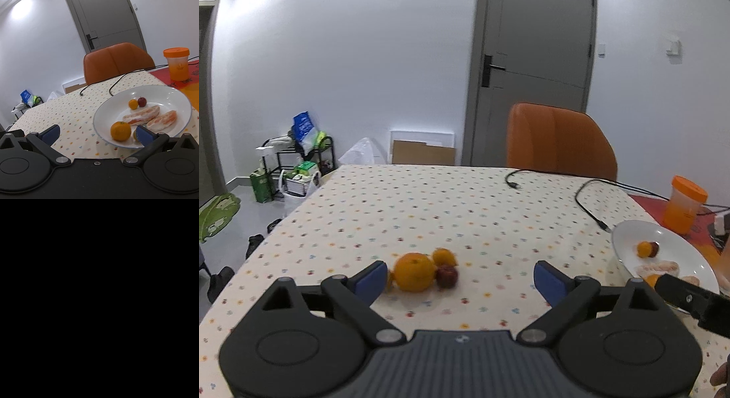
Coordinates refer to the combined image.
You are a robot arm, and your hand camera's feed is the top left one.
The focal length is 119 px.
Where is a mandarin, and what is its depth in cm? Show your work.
Position in the image: (120, 131)
Edge pixels: (110, 131), (131, 131)
Size in the image = 131 - 110 = 21 px
Real size: about 3.7 cm
Distance from the camera = focal length * real size / size in the image = 119 * 3.7 / 21 = 21.0 cm
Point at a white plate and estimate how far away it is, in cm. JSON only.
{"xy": [173, 94], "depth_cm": 23.3}
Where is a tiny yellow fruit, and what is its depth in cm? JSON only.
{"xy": [133, 104], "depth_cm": 27.6}
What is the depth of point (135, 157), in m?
0.059
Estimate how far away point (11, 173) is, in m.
0.036
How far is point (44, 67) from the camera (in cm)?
168.3
